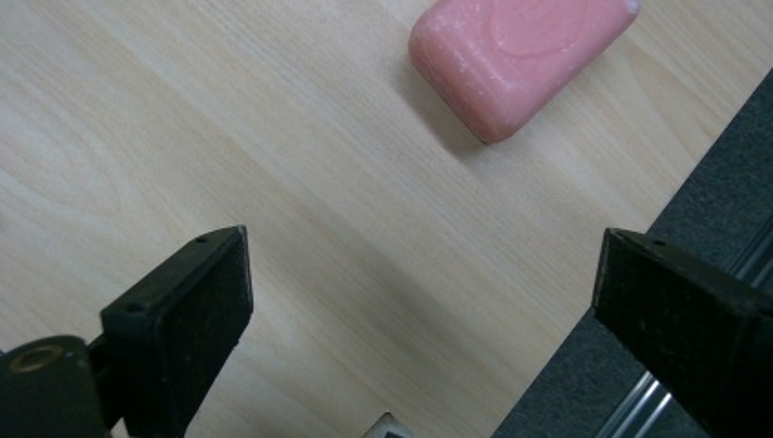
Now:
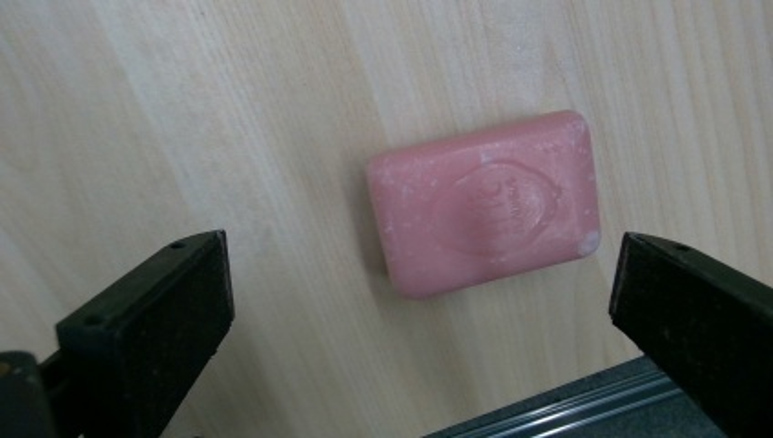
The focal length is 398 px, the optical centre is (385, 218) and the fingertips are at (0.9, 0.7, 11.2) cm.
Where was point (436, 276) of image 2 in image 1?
[525, 92]
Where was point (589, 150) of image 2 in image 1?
out of view
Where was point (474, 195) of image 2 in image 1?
[517, 3]
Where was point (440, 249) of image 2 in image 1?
[515, 62]
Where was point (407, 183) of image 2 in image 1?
[457, 18]
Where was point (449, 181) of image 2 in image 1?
[489, 1]
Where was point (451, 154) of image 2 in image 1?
out of view
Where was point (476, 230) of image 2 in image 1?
[536, 30]
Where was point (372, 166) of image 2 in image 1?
[420, 24]
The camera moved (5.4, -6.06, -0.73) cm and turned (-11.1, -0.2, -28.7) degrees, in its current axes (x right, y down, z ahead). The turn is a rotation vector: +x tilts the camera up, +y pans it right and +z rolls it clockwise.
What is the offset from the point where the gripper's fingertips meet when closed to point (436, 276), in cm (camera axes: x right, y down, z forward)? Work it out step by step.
Match in image 1: (525, 92)
Lens distortion: small
Corrected for the turn = (525, 92) rotated by (11.1, 0.2, 28.7) degrees = (601, 96)
Disparity in y = 96 - 276 = -180 px
Pixels from centre = 96 - 218 = -122 px
Depth = (focal length × move down - pixels from centre × move ahead) / disparity = (398 × (-6.06) - (-122) × (-0.73)) / (-180) = (-2411.88 - 89.06) / (-180) = -2500.94 / (-180) = 13.9 cm
Right of the camera = (x - centre x) × depth / focal length = (436 - 385) × 13.9 / 398 = 1.8 cm
Down from the camera = (y - centre y) × depth / focal length = (276 - 218) × 13.9 / 398 = 2.0 cm
Offset = (right, down, depth) - fingertips = (1.8, 2.0, 13.9) - (0.9, 0.7, 11.2) = (0.9, 1.3, 2.7) cm
Between the fingers? no
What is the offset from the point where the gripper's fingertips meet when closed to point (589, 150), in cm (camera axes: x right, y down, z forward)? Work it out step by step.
Match in image 1: out of view, so can't triangulate
Depth by eye ≈ 13.1 cm
Right of the camera = (x - centre x) × depth / focal length = (589 - 385) × 13.1 / 398 = 6.7 cm
Down from the camera = (y - centre y) × depth / focal length = (150 - 218) × 13.1 / 398 = -2.2 cm
Offset = (right, down, depth) - fingertips = (6.7, -2.2, 13.1) - (0.9, 0.7, 11.2) = (5.8, -2.9, 1.9) cm
Between the fingers? no
